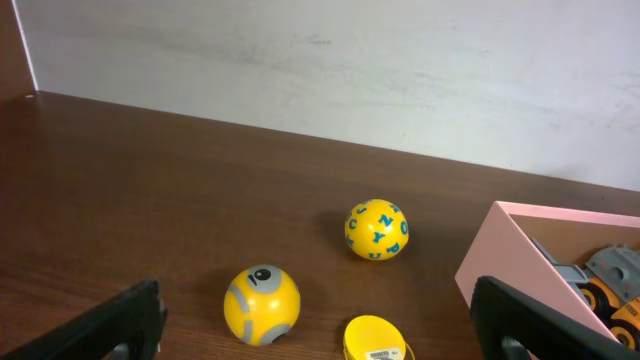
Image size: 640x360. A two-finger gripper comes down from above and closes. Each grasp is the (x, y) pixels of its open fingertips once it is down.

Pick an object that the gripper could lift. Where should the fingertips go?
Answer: [[345, 216], [407, 251]]

